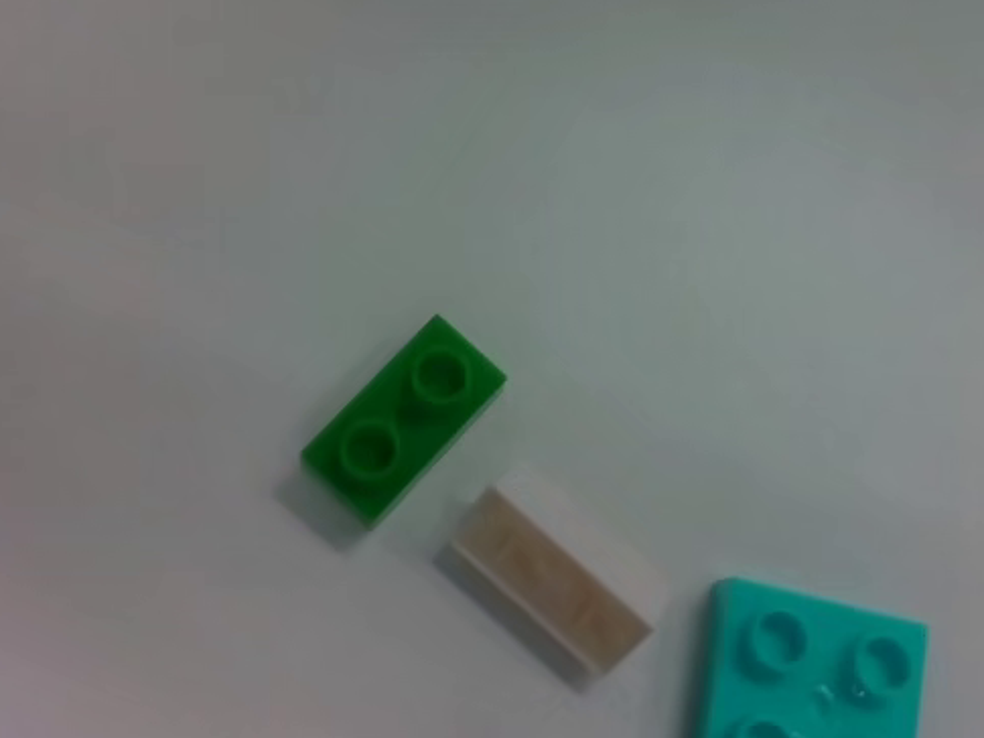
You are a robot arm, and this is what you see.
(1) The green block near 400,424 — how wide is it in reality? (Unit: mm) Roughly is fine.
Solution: 15 millimetres
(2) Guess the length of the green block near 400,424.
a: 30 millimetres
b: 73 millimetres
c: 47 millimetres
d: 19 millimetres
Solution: a
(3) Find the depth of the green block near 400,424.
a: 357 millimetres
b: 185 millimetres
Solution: b
